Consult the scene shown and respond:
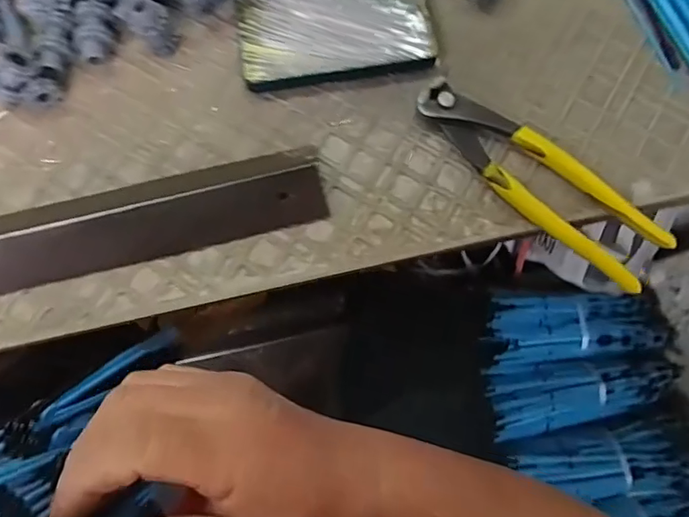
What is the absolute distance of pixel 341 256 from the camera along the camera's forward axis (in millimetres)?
297

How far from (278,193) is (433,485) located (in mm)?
170

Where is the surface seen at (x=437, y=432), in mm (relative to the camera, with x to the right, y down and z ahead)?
(165, 305, 906)

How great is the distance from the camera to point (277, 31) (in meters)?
0.330

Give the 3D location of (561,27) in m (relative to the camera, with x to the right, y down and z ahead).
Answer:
(0.146, -0.156, 0.329)

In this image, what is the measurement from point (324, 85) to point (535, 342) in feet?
2.294

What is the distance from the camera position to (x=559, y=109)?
0.315 meters

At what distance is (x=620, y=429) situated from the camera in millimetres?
872

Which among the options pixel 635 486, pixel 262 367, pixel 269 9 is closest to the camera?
pixel 269 9

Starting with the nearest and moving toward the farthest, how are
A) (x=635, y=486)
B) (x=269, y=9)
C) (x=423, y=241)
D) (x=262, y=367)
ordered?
1. (x=423, y=241)
2. (x=269, y=9)
3. (x=635, y=486)
4. (x=262, y=367)

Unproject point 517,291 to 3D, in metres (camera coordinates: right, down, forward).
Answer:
(0.323, 0.060, 0.941)

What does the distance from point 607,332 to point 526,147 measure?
2.373 ft

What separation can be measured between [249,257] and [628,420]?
868 mm

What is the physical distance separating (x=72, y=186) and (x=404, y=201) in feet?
0.672

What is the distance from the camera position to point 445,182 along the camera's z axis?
30.7 centimetres

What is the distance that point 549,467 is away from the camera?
83.8 centimetres

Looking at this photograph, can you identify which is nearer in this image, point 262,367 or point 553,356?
point 553,356

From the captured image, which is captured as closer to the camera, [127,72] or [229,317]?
[127,72]

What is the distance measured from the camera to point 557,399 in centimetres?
85.4

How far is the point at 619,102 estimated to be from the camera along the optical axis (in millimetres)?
317

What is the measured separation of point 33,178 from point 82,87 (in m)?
0.068

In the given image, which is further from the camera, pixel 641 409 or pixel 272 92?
pixel 641 409

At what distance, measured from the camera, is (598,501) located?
808 mm
